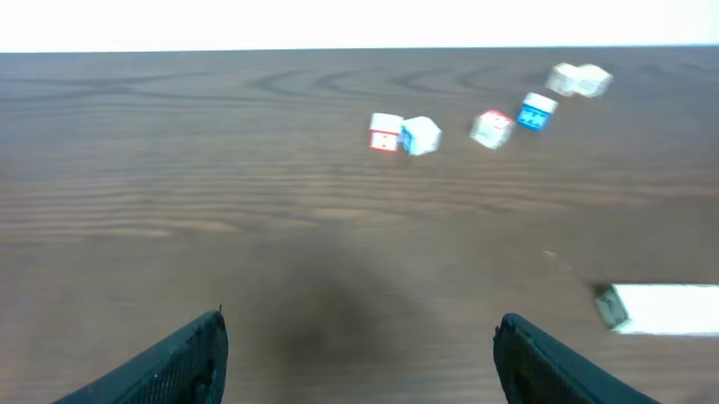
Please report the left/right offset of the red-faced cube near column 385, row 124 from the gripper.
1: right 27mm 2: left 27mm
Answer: 1
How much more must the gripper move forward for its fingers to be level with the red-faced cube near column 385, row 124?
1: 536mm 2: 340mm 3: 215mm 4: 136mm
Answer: 2
